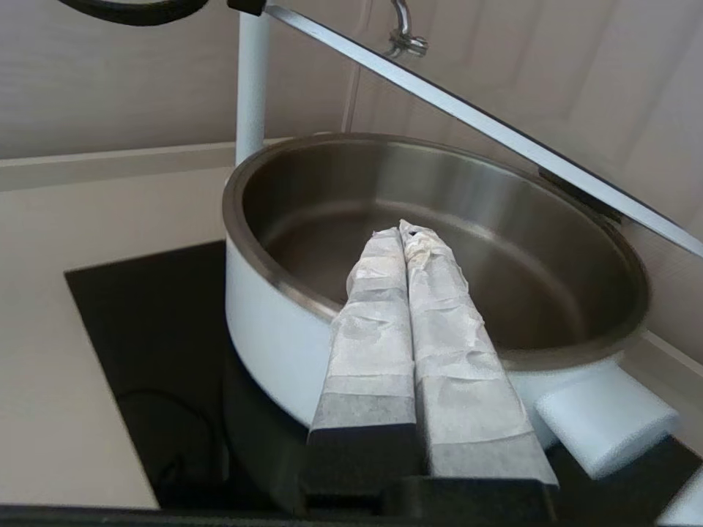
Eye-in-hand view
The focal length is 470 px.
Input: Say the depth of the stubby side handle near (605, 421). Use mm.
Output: Roughly 241 mm
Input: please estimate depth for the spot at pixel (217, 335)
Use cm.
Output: Roughly 37.5 cm
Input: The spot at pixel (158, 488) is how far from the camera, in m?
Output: Roughly 0.271 m
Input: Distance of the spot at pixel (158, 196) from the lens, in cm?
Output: Roughly 53.8 cm
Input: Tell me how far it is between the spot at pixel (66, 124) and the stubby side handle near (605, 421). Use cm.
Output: Roughly 61.3 cm
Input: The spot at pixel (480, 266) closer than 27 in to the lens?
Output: Yes
